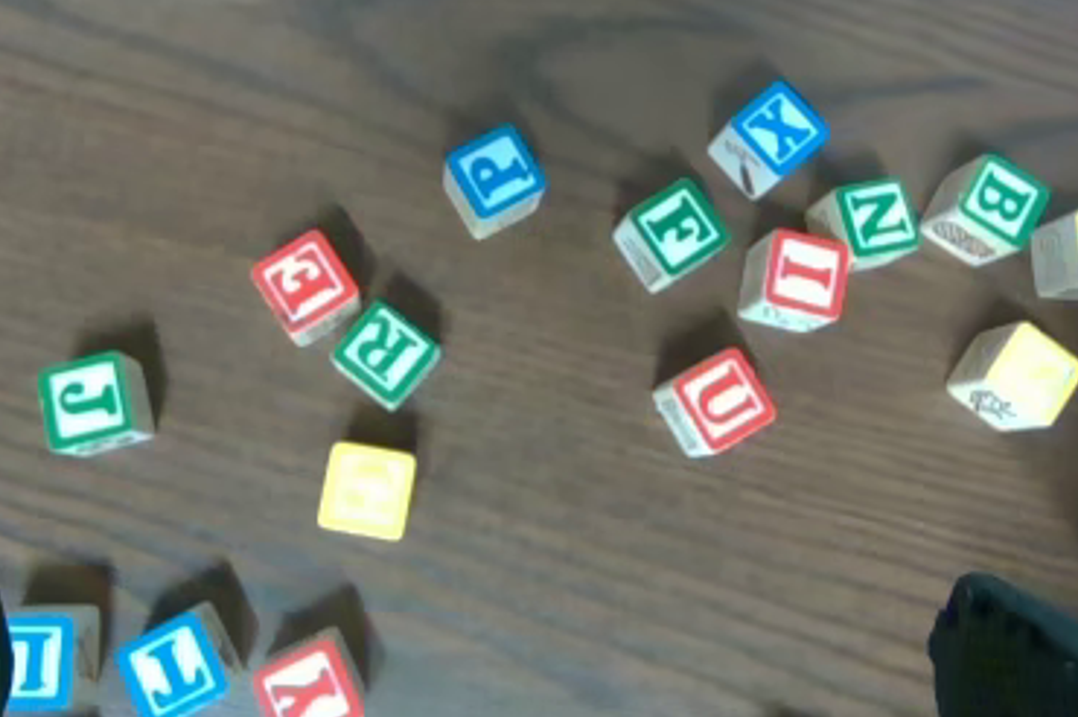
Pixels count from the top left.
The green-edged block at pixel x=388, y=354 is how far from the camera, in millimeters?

344 mm or so.

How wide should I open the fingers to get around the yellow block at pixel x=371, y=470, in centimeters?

3.1 cm, roughly.

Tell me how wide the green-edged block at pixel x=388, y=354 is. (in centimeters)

Close to 3.1 cm.

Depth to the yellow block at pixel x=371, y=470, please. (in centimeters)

Close to 33.6 cm.

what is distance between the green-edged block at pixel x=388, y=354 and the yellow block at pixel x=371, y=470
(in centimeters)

Looks like 4.2 cm.

